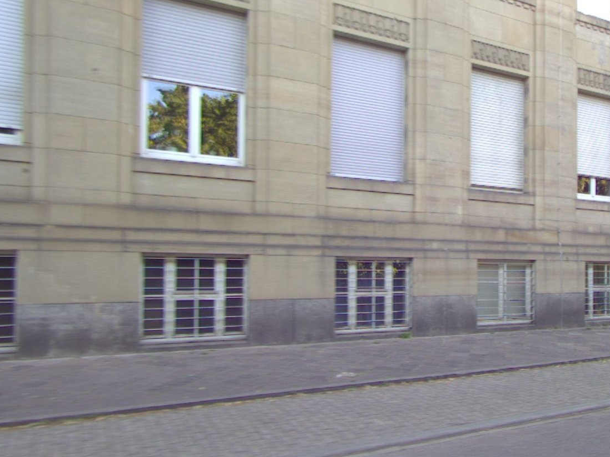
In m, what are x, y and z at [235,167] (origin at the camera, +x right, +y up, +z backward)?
(-1.15, 1.01, -9.91)

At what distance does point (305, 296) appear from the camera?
992 centimetres

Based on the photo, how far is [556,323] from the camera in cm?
1199

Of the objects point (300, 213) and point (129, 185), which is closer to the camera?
point (129, 185)

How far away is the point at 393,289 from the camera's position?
10.9 meters

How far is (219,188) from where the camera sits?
9.84 metres

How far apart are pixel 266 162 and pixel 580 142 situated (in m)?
8.37

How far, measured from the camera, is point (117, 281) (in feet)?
29.4

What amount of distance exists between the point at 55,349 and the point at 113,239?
5.68 feet

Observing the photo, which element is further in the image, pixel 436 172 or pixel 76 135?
pixel 436 172

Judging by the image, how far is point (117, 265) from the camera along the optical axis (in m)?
8.98

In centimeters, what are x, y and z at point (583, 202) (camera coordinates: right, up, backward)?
(691, 64, -1279)

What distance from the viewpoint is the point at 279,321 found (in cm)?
976

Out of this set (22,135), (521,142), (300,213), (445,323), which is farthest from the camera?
(521,142)

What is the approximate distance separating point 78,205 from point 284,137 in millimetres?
3451

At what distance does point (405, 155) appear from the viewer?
1113cm

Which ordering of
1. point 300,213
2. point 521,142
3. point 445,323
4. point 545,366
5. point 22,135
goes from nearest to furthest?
1. point 545,366
2. point 22,135
3. point 300,213
4. point 445,323
5. point 521,142

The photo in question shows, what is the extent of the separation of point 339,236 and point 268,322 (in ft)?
6.57

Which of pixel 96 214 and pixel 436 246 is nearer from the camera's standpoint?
pixel 96 214

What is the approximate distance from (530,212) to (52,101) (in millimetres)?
9580

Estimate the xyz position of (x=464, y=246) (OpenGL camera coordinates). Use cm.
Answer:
(339, -35, -1127)

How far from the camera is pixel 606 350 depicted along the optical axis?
893cm

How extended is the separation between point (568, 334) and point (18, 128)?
10322mm
